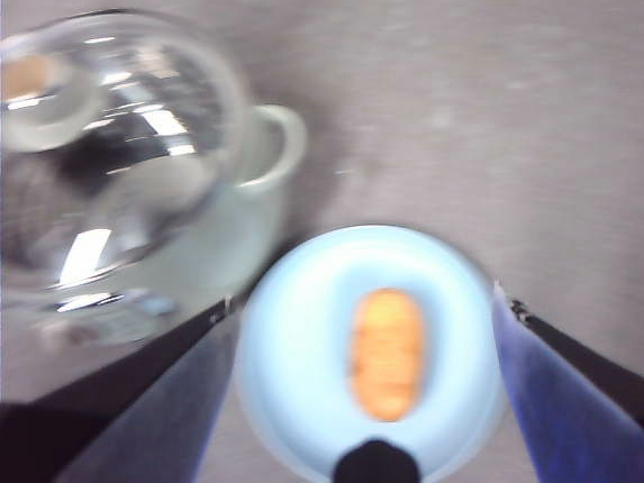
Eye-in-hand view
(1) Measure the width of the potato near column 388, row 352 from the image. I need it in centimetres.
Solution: 5
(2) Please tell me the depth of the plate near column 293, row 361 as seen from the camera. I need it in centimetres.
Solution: 40
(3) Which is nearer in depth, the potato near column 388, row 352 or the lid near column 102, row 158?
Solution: potato
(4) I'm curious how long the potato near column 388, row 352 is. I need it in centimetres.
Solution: 9
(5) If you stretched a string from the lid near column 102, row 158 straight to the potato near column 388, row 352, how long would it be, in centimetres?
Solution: 32
